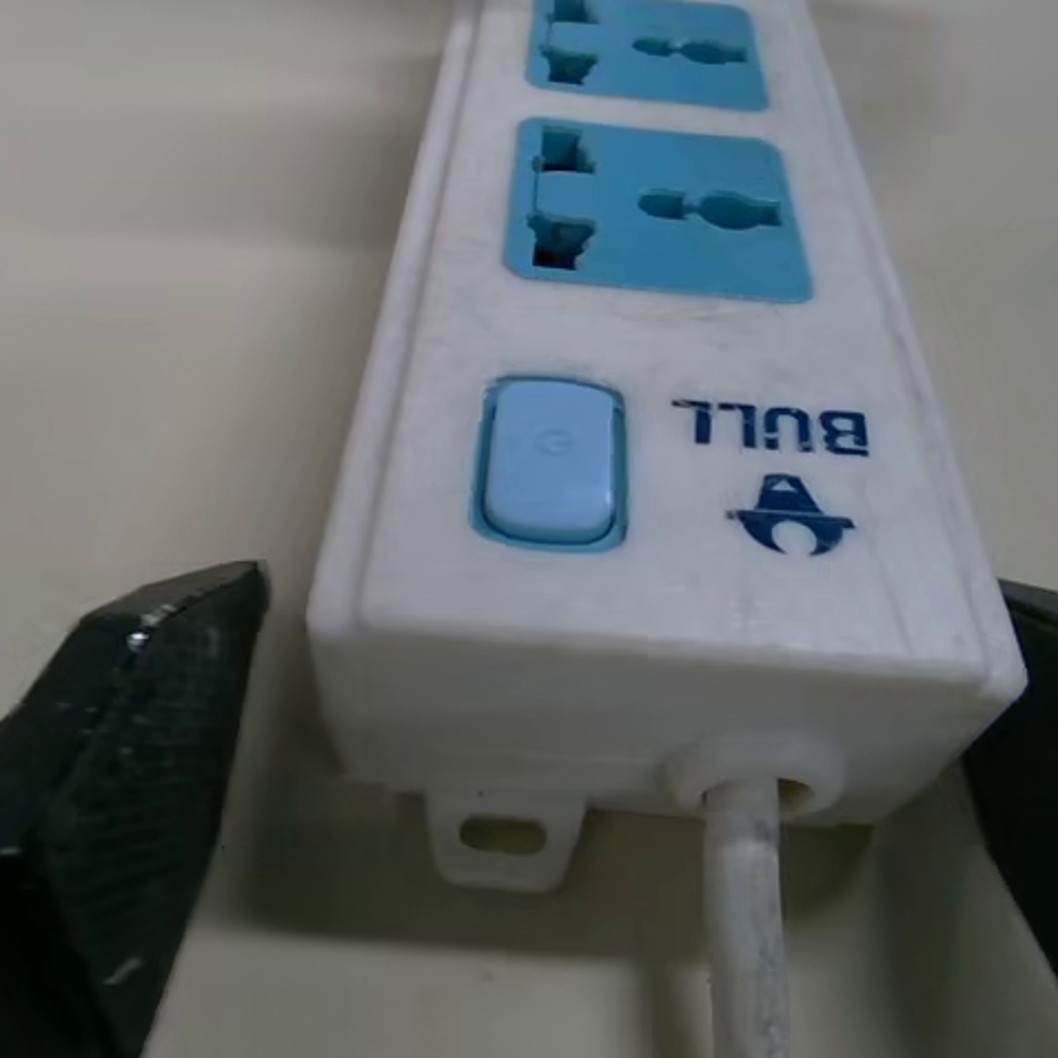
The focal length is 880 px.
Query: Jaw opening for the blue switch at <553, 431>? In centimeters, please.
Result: roughly 1.3 cm
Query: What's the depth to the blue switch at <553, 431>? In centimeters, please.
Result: 7.7 cm from the camera.
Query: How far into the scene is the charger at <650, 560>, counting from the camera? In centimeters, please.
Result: Approximately 7.0 cm.
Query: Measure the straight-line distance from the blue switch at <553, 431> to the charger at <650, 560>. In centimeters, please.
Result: It's about 1.5 cm.
